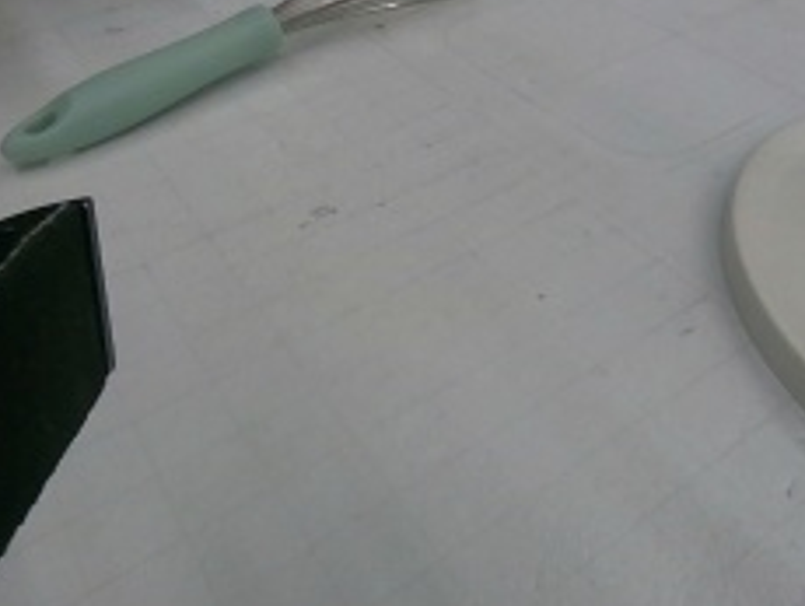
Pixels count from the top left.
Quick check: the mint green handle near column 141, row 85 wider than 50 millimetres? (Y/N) N
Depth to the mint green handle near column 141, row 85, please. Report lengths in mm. 311 millimetres
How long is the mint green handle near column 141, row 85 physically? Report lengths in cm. 12.8 centimetres
